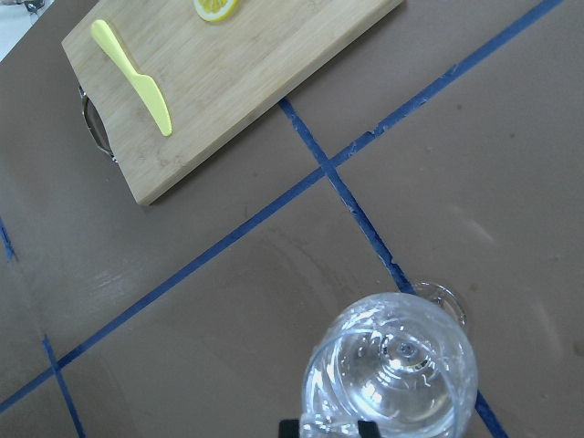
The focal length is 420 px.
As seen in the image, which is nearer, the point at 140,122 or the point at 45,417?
the point at 140,122

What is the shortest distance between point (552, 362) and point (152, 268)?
37.7cm

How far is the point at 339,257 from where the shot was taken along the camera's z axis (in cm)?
38.0

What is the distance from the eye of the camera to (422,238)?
354 millimetres

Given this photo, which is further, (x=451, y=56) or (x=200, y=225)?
(x=200, y=225)

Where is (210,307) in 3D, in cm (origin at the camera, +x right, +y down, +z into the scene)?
(-8.4, 9.1, 42.6)

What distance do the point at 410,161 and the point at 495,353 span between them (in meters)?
0.168

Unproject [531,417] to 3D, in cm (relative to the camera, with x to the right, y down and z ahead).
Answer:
(17.9, 15.0, 31.6)

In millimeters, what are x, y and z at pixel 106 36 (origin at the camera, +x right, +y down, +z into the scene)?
(-209, -202, 470)

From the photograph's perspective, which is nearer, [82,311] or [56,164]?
[82,311]

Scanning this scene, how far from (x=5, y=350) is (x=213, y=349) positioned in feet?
1.019

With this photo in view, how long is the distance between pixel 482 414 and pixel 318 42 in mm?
341

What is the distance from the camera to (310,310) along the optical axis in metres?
0.387

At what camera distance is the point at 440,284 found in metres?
0.346

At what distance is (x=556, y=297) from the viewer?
315 mm

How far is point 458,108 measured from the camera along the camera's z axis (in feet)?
1.147

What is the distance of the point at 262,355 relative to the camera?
1.319ft

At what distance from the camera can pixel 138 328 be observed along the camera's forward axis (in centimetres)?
45.8

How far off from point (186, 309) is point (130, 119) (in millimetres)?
213

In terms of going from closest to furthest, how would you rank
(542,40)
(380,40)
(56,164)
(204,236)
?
(542,40)
(380,40)
(204,236)
(56,164)

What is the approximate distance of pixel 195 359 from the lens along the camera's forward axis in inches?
16.88

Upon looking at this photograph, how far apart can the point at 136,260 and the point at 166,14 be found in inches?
10.54

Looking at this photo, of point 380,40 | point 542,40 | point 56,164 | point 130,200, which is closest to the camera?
point 542,40
